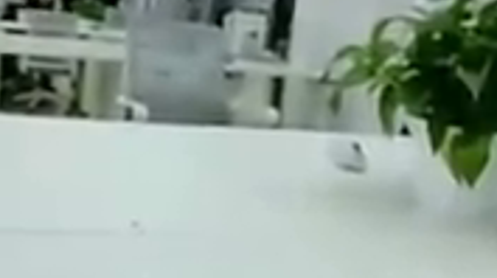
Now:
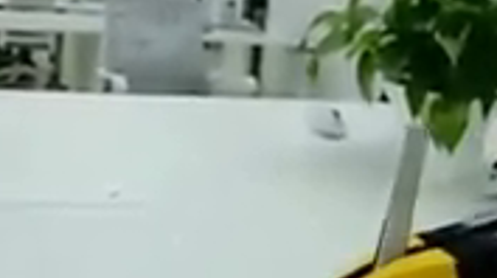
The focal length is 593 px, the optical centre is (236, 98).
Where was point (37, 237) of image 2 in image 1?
[58, 263]
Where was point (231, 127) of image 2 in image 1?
[252, 157]
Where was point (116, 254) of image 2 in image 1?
out of view
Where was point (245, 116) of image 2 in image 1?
[266, 147]
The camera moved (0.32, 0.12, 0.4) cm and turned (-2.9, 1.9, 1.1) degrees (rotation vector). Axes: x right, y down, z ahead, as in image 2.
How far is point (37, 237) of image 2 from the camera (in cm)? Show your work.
Match in image 1: (58, 263)
Lens distortion: too large to triangulate
Depth by eye ≈ 49.6 cm
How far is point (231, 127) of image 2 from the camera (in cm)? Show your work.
Match in image 1: (252, 157)
Lens distortion: small
Without the rotation = (252, 157) rotated by (2.9, -1.9, -1.1) degrees = (233, 127)
Parallax in x = 233 - 231 = 2 px, too small to triangulate
Depth by eye ≈ 101.4 cm
